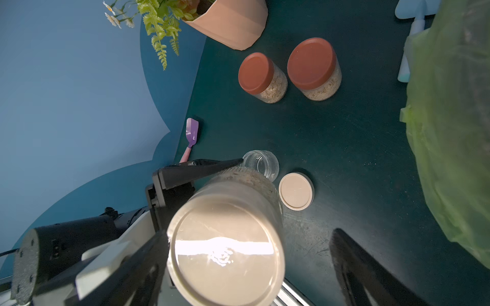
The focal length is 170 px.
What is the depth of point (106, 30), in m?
0.465
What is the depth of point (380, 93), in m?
0.332
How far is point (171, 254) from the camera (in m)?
0.111
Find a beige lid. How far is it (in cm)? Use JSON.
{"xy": [296, 191], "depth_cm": 39.3}
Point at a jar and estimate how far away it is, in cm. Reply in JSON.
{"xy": [262, 80], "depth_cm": 35.6}
